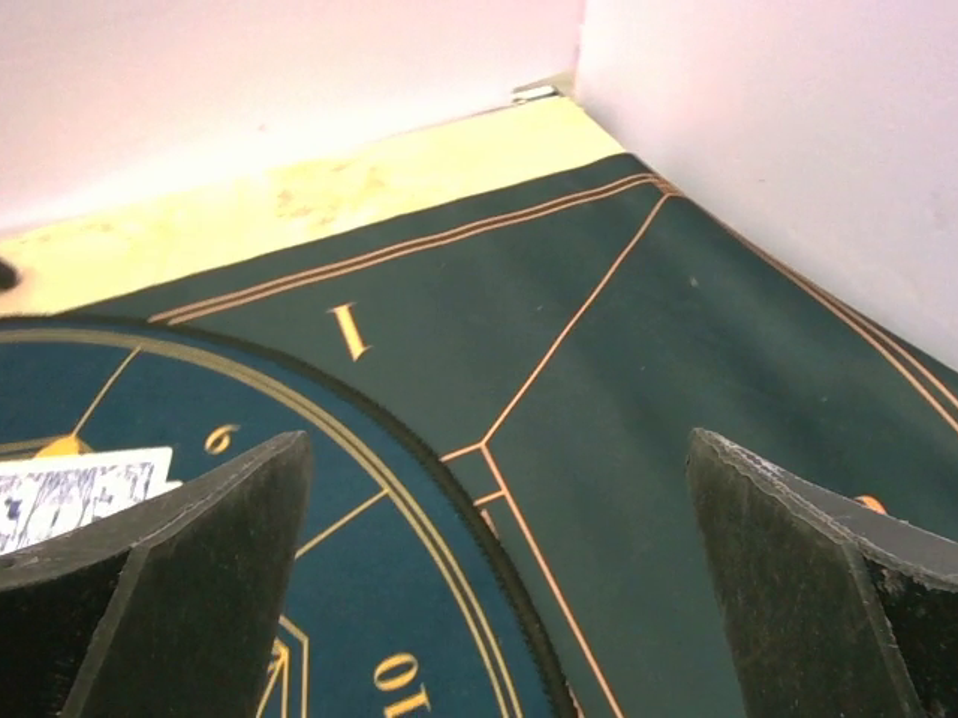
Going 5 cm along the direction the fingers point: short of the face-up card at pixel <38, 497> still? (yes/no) yes
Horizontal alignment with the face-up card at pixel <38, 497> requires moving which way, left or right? left
